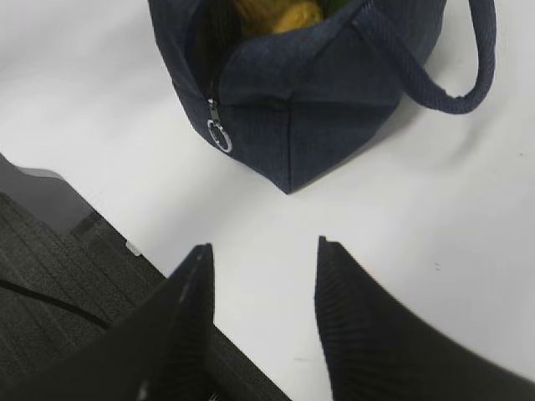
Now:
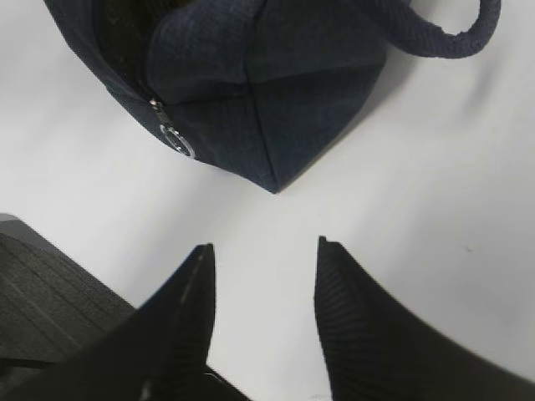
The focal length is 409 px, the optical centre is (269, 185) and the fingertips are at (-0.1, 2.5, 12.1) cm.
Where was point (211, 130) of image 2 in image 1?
[248, 132]
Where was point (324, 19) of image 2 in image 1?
[361, 68]
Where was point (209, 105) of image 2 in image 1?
[254, 112]
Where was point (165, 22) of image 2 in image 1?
[245, 45]
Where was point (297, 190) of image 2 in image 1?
[306, 195]
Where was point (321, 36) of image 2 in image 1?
[356, 79]
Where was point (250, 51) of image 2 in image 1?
[305, 79]
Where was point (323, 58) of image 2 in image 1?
[353, 94]
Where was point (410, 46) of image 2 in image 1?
[420, 97]
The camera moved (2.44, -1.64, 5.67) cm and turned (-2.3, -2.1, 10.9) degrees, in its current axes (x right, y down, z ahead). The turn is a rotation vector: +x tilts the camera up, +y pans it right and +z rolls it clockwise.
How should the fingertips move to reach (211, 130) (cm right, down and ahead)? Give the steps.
Same point in image 1: (248, 132)
Lens distortion: small
Corrected for the turn = (248, 132) rotated by (2.3, 2.1, -10.9) degrees = (252, 119)
Parallax in x = 252 - 211 = 41 px
Pixels from centre = 252 - 269 = -17 px
Depth = (focal length * move right - pixels from centre * move ahead) / parallax = (409 * 2.44 - (-17) * 5.67) / 41 = (997.96 - (-96.39)) / 41 = 1094.35 / 41 = 26.7 cm
Right of the camera = (x - centre x) * depth / focal length = (211 - 269) * 26.7 / 409 = -3.8 cm
Down from the camera = (y - centre y) * depth / focal length = (130 - 185) * 26.7 / 409 = -3.6 cm
Offset = (right, down, depth) - fingertips = (-3.8, -3.6, 26.7) - (-0.1, 2.5, 12.1) = (-3.7, -6.1, 14.6) cm
Would the fingertips close on that exact spot? no
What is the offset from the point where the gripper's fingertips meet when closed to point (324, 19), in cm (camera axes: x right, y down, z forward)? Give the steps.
Same point in image 1: (361, 68)
Lens distortion: small
Corrected for the turn = (361, 68) rotated by (2.3, 2.1, -10.9) degrees = (352, 32)
Parallax in x = 352 - 324 = 28 px
Pixels from centre = 352 - 269 = 83 px
Depth = (focal length * move right - pixels from centre * move ahead) / parallax = (409 * 2.44 - 83 * 5.67) / 28 = (997.96 - 470.61) / 28 = 527.35 / 28 = 18.8 cm
Right of the camera = (x - centre x) * depth / focal length = (324 - 269) * 18.8 / 409 = 2.5 cm
Down from the camera = (y - centre y) * depth / focal length = (19 - 185) * 18.8 / 409 = -7.6 cm
Offset = (right, down, depth) - fingertips = (2.5, -7.6, 18.8) - (-0.1, 2.5, 12.1) = (2.6, -10.1, 6.7) cm
Would the fingertips close on that exact spot? no
